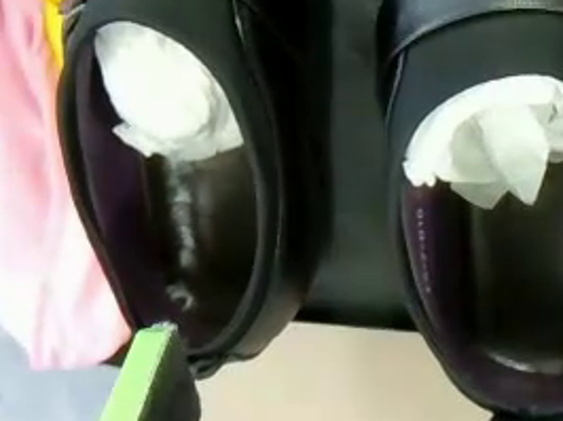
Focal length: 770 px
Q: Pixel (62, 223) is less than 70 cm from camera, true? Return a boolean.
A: False
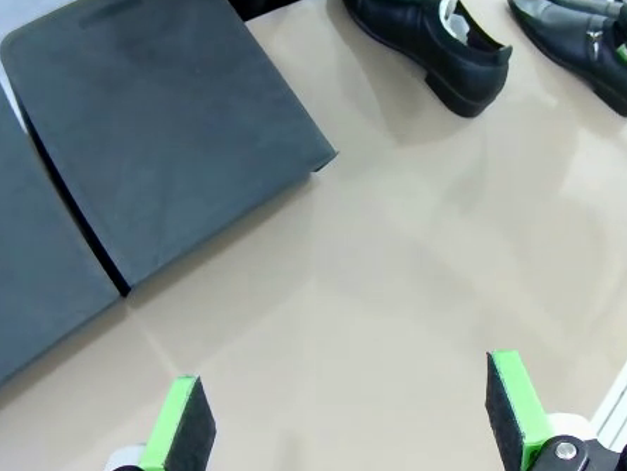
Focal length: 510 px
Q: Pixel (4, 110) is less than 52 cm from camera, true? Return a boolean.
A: True
